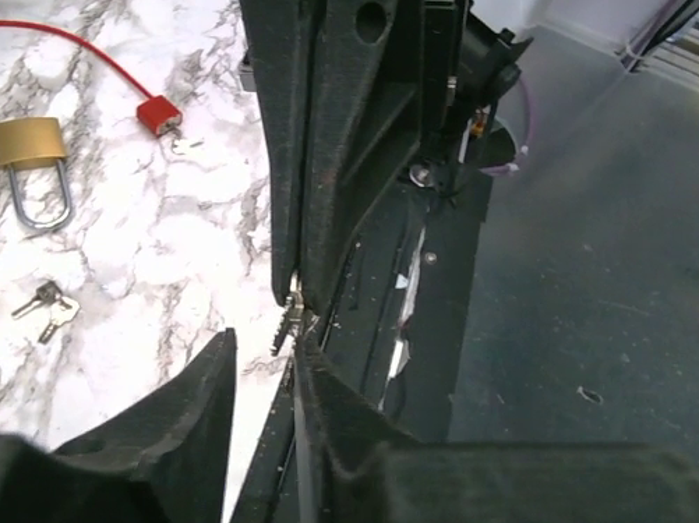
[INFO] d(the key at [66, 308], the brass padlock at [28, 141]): 16 centimetres
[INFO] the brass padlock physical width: 5 centimetres
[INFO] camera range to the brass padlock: 48 centimetres
